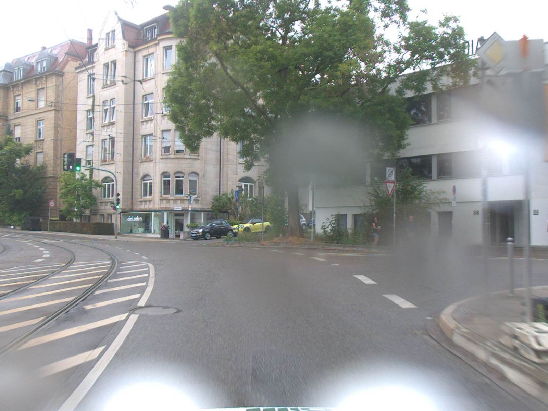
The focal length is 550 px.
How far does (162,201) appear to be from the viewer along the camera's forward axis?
49.9m

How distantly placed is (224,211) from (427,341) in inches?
1768

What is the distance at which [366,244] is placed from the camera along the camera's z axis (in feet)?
86.0

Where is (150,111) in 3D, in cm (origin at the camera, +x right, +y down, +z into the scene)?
(-1180, -857, 5249)

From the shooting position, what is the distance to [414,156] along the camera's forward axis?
108ft

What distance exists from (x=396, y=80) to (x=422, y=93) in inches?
61.1

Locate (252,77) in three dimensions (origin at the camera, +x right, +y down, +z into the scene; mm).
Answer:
(-949, -5455, 24642)

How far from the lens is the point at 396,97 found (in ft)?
90.3

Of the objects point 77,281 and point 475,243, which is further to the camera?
point 475,243

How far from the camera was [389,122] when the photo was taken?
27.3m

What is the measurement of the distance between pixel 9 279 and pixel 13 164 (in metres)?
53.4

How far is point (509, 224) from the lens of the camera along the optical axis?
3454cm

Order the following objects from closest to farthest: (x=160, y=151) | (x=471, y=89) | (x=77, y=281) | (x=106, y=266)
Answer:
(x=77, y=281) < (x=106, y=266) < (x=471, y=89) < (x=160, y=151)

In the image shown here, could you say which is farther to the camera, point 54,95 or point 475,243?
point 54,95

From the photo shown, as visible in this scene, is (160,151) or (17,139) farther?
(17,139)

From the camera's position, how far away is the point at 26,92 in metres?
67.9

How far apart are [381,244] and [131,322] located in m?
19.5

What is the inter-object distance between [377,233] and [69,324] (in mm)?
21959

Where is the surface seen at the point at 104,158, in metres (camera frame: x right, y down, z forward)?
(-16.98, -4.50, 55.17)

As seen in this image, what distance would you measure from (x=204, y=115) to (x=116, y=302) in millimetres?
23165

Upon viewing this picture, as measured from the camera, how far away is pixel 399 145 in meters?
29.6

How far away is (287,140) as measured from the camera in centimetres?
2741

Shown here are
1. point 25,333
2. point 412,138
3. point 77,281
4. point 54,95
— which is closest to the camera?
point 25,333
